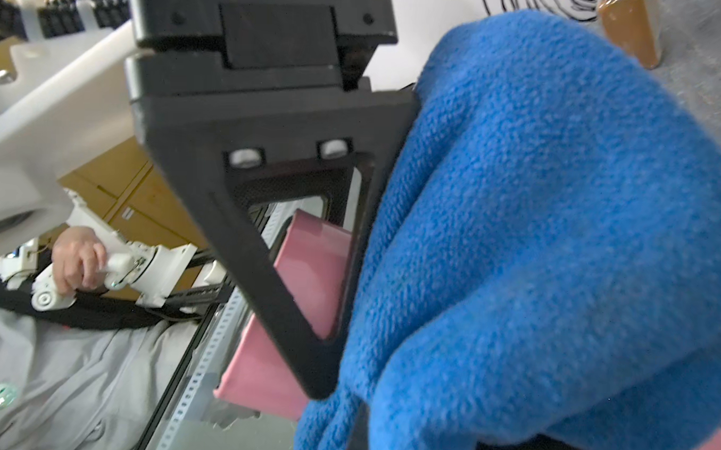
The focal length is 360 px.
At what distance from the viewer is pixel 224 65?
0.280ft

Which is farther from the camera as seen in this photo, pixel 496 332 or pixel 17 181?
pixel 17 181

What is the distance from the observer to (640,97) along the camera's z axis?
62 millimetres

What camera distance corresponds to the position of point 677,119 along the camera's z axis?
59 millimetres

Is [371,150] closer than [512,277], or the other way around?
[512,277]

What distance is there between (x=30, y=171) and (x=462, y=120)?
0.13 meters

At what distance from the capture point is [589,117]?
65mm

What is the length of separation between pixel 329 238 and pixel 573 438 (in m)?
0.08

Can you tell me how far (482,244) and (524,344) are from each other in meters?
0.02

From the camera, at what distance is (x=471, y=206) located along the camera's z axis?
0.239 ft

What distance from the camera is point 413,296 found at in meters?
0.08

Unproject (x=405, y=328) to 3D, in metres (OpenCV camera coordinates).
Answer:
(0.010, 0.020, 0.077)

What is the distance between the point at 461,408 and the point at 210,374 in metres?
0.65

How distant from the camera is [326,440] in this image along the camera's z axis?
100 mm

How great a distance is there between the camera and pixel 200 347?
700mm

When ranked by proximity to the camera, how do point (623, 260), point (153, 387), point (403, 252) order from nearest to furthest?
point (623, 260) < point (403, 252) < point (153, 387)

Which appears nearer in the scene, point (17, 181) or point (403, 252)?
point (403, 252)

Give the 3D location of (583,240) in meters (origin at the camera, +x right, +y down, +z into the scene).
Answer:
(0.041, 0.003, 0.062)

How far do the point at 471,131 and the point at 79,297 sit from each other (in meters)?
1.07

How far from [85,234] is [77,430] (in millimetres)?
375

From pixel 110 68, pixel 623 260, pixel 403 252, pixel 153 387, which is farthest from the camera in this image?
pixel 153 387

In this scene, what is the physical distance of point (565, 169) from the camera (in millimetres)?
66

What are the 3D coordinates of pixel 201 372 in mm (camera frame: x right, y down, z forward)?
(-265, 232, 652)
